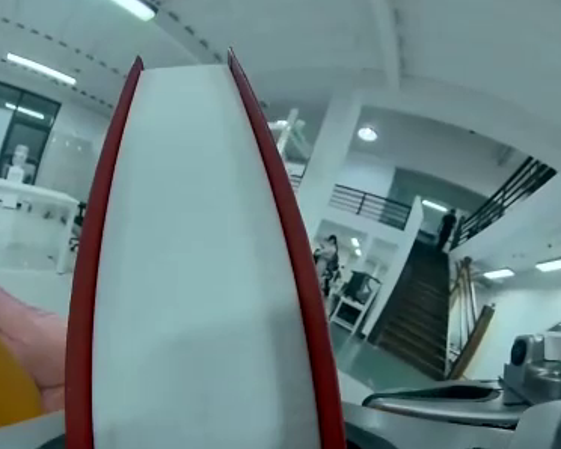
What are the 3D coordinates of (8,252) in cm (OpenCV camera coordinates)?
(-226.3, 7.5, 106.3)

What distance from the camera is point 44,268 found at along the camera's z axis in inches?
46.60

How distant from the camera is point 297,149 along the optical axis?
1804 millimetres

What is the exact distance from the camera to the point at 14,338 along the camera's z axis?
18.7 cm

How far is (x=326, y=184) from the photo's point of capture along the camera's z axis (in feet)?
6.07

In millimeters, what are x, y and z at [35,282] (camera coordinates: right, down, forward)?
(-1691, 313, 968)

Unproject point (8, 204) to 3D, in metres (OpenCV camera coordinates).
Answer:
(-3.938, -0.641, 1.950)

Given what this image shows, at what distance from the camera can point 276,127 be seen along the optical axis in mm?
1609

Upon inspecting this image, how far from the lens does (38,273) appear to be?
108.4 centimetres

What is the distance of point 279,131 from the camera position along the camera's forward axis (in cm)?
159.8

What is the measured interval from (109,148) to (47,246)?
8.894 ft

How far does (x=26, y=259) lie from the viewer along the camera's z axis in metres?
1.14

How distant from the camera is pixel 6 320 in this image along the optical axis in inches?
7.39
